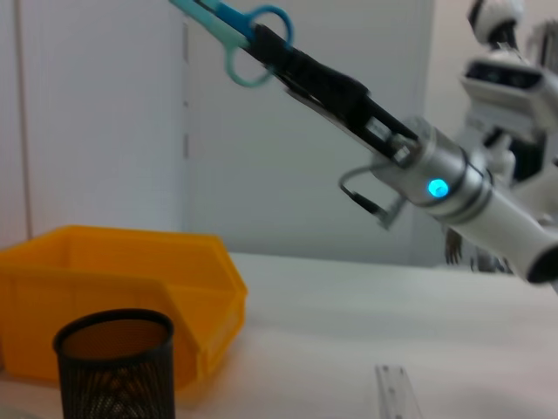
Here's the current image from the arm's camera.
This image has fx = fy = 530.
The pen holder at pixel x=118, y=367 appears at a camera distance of 34.9 cm.
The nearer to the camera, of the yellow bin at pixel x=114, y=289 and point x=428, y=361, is the yellow bin at pixel x=114, y=289.
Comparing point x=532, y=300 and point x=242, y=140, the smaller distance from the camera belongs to point x=532, y=300.
